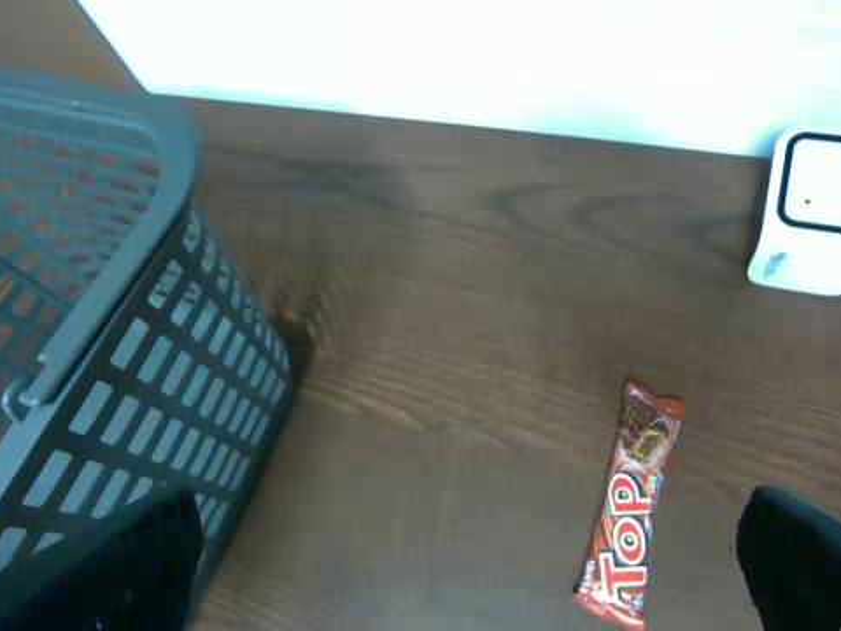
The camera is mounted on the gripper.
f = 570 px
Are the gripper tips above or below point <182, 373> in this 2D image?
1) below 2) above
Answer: 1
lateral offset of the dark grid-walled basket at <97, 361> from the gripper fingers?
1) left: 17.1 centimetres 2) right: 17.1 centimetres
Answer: 1
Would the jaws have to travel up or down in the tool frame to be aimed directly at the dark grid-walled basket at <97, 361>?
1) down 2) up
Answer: 1
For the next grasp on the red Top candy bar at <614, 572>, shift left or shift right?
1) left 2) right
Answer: 2
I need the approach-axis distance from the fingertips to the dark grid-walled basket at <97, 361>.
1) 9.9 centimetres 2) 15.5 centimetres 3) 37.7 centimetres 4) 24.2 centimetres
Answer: 2
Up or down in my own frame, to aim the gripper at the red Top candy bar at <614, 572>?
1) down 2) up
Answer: 1
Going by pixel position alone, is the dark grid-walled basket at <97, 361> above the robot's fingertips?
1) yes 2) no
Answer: 1
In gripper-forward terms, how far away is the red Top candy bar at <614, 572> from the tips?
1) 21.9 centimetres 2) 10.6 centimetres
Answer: 1
